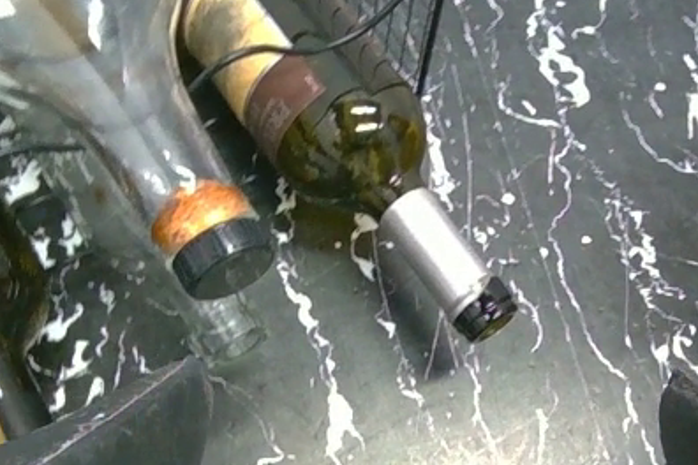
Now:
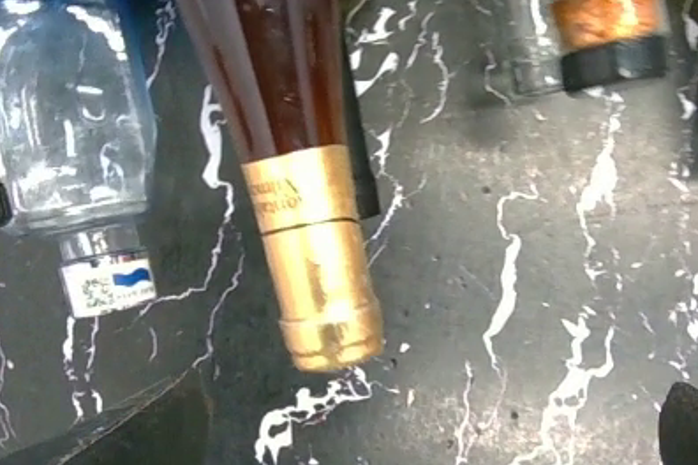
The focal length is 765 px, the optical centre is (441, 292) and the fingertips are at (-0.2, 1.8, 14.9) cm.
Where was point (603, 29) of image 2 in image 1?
[195, 228]
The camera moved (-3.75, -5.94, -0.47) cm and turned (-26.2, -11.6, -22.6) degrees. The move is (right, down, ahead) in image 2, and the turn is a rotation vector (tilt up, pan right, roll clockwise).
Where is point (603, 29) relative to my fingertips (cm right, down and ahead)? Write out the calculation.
Match in image 1: (195, 228)
Lens distortion: small
With the camera's turn undone = (195, 228) rotated by (26.2, 11.6, 22.6) degrees = (452, -225)
Disparity in y = -225 − 29 = -254 px
Pixels from centre = -225 − 292 = -517 px
Depth = (focal length × move down − pixels from centre × move ahead) ÷ disparity = (765 × (-5.94) − (-517) × (-0.47)) ÷ (-254) = (-4544.1 − 242.99) ÷ (-254) = -4787.09 ÷ (-254) = 18.8 cm
Right of the camera = (x − centre x) × depth ÷ focal length = (603 − 441) × 18.8 ÷ 765 = 4.0 cm
Down from the camera = (y − centre y) × depth ÷ focal length = (29 − 292) × 18.8 ÷ 765 = -6.5 cm
From the fingertips = (right, down, depth) − fingertips = (4.0, -6.5, 18.8) − (-0.2, 1.8, 14.9) = (4.2, -8.3, 3.9) cm
If I closed now, would that point be between the fingertips? no
